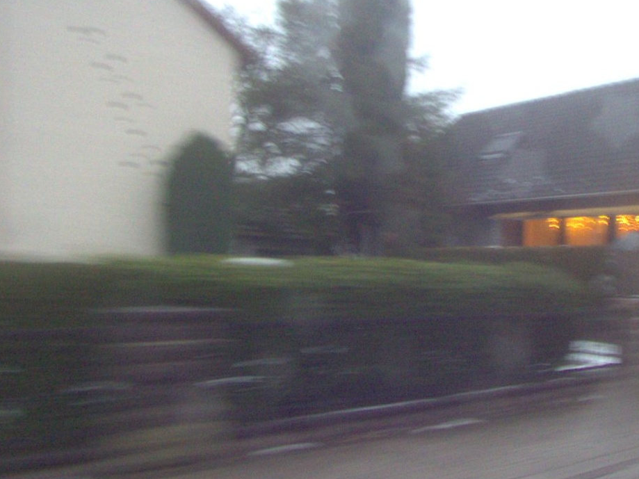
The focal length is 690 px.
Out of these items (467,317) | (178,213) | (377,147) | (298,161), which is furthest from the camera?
(298,161)

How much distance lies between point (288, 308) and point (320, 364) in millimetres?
604

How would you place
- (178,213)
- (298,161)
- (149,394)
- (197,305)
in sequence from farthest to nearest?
(298,161) → (178,213) → (197,305) → (149,394)

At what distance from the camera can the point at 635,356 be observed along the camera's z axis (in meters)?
8.20

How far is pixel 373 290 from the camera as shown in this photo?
6379mm

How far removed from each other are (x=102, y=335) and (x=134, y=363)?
49 cm

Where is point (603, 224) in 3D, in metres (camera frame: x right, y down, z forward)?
(8.11, -0.45, 18.91)

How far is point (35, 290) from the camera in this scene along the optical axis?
5.02 m

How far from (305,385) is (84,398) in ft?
5.81

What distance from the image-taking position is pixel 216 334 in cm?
564

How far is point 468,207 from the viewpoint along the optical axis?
20.2m

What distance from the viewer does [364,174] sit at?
1014 inches

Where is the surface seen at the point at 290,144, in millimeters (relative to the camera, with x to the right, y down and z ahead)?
(-1066, -3587, 27909)

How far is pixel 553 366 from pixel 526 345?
699mm

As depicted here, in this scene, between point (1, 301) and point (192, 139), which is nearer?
point (1, 301)

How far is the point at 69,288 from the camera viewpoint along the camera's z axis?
5175 mm

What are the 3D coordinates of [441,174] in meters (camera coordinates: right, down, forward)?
(4.05, -2.10, 22.71)

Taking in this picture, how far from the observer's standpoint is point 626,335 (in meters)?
8.33

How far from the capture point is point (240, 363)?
5766 mm

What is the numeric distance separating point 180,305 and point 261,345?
743 millimetres

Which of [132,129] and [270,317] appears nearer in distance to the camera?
[270,317]

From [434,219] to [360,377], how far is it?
13.0 metres
